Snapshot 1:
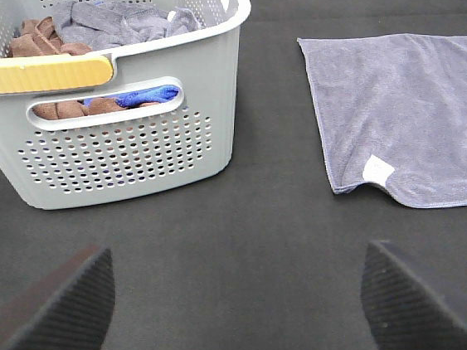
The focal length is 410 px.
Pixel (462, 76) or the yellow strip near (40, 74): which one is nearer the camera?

yellow strip near (40, 74)

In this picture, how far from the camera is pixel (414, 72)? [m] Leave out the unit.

0.593

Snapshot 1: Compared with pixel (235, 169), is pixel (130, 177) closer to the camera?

Yes

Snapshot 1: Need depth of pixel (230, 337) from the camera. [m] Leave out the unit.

0.354

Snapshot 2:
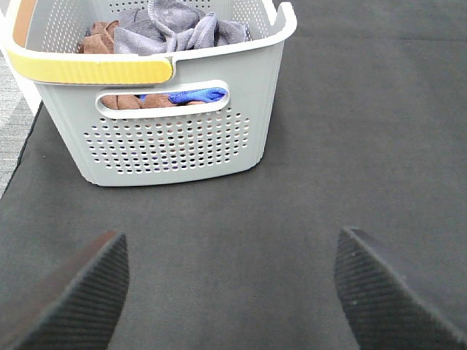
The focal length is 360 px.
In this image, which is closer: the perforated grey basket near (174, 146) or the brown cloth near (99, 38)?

perforated grey basket

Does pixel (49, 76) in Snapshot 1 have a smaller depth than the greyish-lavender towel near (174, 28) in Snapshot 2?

Yes

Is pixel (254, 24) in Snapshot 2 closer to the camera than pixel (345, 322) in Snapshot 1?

No

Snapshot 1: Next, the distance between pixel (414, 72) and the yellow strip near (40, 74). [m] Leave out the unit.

0.507

